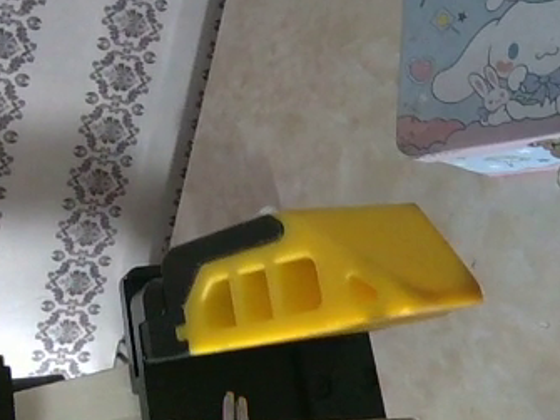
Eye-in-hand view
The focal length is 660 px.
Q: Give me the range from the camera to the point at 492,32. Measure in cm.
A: The point at 492,32 sits about 33.7 centimeters away.
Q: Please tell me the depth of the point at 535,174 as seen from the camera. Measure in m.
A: The camera is 0.390 meters from the point at 535,174.
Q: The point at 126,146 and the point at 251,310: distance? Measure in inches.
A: Around 25.0 inches, point to point.
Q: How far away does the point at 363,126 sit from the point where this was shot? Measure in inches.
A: Maybe 20.0 inches.
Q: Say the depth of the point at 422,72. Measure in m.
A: Maybe 0.370 meters.
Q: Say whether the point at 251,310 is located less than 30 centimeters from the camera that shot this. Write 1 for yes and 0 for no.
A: 1
